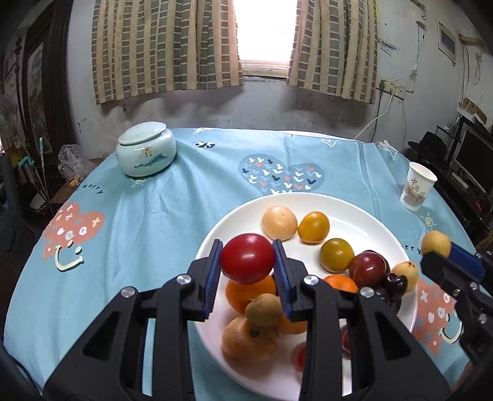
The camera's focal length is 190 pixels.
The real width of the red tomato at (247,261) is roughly 3.1 cm.
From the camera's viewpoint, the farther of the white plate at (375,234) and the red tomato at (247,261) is the white plate.
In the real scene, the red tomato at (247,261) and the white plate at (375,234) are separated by 21.3 cm, point to point.
